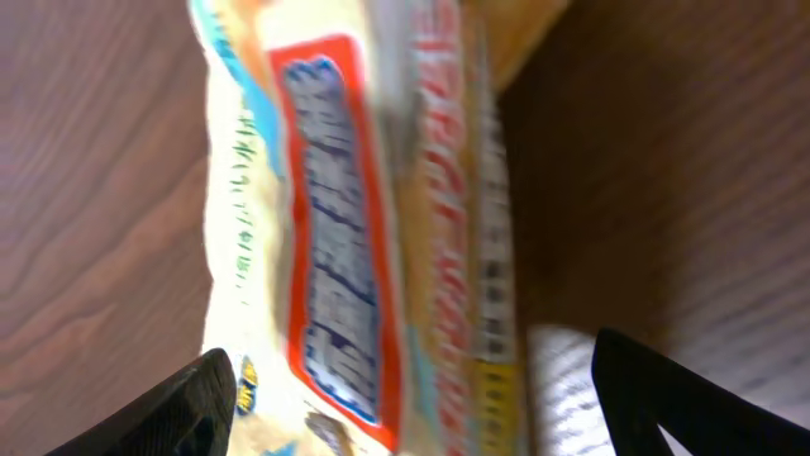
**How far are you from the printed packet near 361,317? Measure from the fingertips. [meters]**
My estimate: 0.02 m.

